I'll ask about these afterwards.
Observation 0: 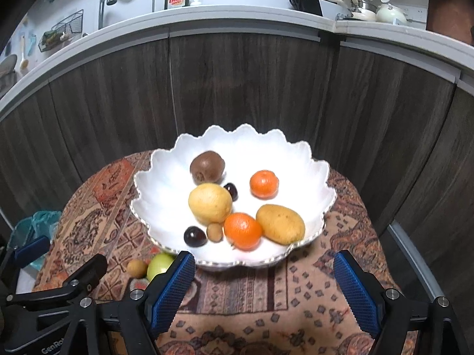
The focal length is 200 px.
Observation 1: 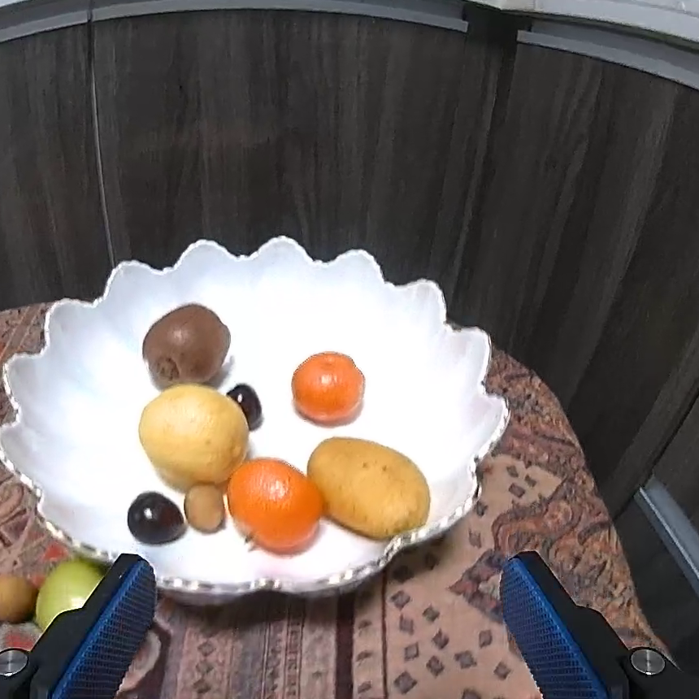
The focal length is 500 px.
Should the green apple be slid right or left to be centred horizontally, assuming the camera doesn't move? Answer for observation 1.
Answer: right
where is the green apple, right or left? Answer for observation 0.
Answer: left
